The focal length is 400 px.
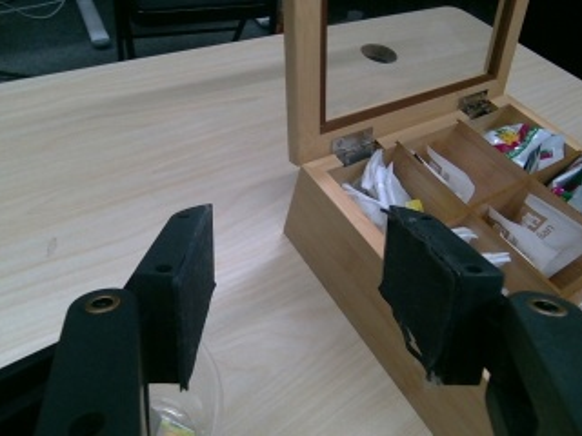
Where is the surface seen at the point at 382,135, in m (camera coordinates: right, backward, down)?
(0.068, -0.299, -0.062)

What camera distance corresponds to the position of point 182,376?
0.076 m

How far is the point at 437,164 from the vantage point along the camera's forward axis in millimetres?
315

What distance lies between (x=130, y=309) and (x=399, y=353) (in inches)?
8.29

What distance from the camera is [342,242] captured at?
0.253 metres

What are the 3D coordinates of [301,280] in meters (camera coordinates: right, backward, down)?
(0.007, -0.293, 0.046)

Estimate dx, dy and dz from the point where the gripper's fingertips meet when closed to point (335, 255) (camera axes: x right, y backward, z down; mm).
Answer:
(27, -152, 17)

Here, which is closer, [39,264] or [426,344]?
[426,344]

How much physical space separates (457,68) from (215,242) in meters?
0.241

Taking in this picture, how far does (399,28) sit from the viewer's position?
27.8 cm

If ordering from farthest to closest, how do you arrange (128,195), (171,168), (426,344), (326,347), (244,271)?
1. (171,168)
2. (128,195)
3. (244,271)
4. (326,347)
5. (426,344)

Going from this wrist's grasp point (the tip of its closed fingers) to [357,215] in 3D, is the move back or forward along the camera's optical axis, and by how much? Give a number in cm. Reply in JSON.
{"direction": "forward", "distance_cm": 12.9}

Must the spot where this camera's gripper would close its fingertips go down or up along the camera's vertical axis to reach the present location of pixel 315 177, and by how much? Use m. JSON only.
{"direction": "up", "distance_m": 0.034}

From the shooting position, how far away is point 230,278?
284 mm

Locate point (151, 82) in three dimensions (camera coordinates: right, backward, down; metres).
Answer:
(-0.151, -0.417, -0.146)

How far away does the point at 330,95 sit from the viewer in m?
0.256

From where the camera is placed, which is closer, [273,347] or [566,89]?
[273,347]

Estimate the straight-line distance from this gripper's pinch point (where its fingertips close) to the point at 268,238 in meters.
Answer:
0.200

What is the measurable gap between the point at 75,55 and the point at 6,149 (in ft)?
4.787

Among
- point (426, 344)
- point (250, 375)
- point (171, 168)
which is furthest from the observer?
point (171, 168)

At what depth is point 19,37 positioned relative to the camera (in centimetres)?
153.6

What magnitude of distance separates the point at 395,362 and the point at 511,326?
0.641 ft

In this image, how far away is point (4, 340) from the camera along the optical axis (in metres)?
0.231

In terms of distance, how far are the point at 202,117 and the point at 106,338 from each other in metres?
0.362

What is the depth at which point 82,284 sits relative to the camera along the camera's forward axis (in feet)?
0.862

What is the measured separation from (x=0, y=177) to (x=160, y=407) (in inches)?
9.15

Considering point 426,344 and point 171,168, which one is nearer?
point 426,344
